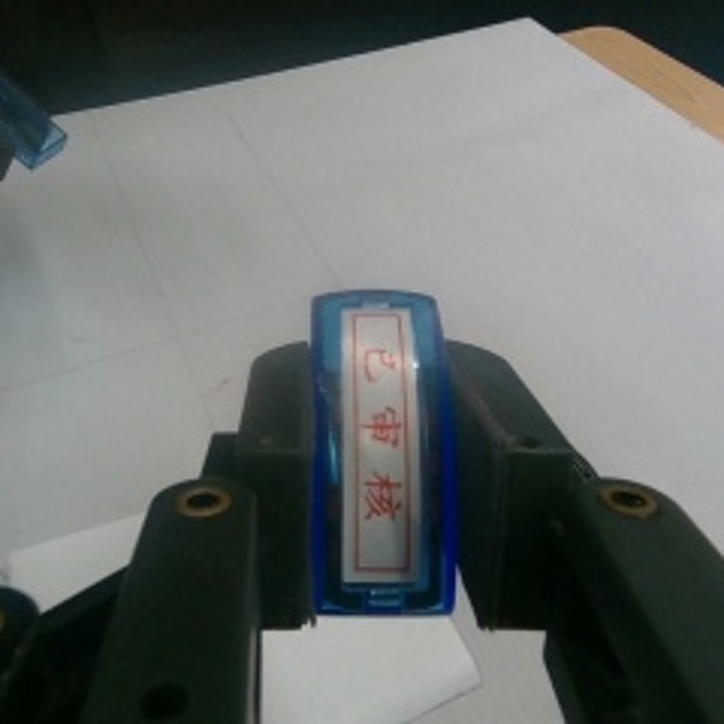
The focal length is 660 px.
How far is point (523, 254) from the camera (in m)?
0.376
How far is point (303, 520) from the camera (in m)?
0.078
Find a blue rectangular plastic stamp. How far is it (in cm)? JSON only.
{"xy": [381, 375], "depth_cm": 9.4}
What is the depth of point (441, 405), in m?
0.093
